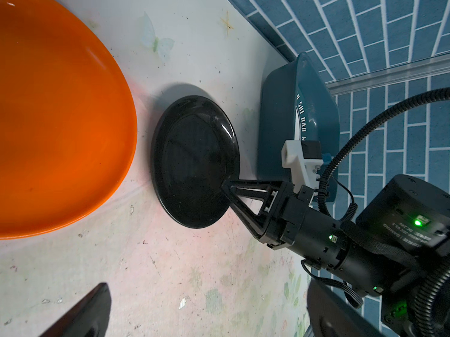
hmm, the black plate seen at (192, 159)... left of my hand or right?
Left
What's the left-right and up-down distance between where the gripper is pointing and the orange plate seen at (21, 118)?
Left by 13.0 cm; up by 5.6 cm
